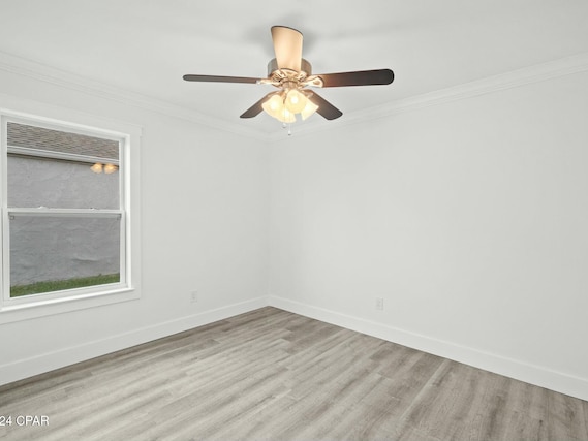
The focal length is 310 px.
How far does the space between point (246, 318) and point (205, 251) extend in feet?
3.36

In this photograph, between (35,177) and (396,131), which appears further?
(396,131)

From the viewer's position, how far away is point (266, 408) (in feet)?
7.18

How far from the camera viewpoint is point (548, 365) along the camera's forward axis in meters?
2.41

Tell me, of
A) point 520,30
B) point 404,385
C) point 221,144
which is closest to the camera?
point 520,30

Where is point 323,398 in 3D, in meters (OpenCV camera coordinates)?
(0.22, 1.31, 2.30)

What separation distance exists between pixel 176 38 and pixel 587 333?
3.66m

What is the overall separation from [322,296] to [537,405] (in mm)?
2294

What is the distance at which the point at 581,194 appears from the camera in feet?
7.47

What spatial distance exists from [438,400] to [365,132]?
266 cm

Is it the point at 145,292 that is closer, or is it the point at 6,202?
the point at 6,202

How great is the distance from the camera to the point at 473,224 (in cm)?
278

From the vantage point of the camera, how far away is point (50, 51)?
2403 mm

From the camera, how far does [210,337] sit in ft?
11.3

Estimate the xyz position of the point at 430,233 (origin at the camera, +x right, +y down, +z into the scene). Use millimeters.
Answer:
(1357, 133, 3053)

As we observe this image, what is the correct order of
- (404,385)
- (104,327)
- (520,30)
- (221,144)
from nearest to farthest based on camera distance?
1. (520,30)
2. (404,385)
3. (104,327)
4. (221,144)

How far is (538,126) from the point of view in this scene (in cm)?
245

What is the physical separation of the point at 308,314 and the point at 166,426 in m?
2.33

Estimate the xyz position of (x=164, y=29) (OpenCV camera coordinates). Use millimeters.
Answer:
(-845, -1256, 2085)

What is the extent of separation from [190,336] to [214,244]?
109 cm

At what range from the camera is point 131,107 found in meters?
3.20

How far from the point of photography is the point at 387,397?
2.31 metres

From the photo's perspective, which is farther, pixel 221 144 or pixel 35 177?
pixel 221 144
